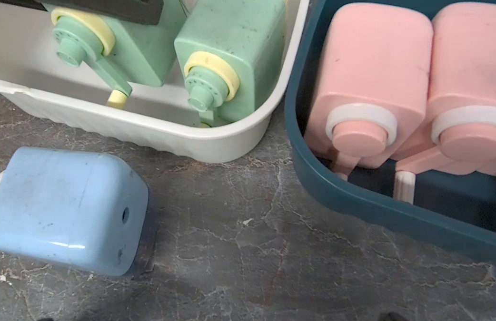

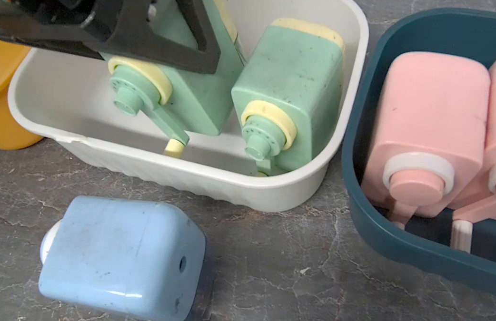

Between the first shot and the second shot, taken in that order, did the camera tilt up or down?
up
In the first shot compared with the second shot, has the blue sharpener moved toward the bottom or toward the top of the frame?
toward the top
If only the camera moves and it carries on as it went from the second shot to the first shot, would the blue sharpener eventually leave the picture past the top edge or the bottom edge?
the top edge
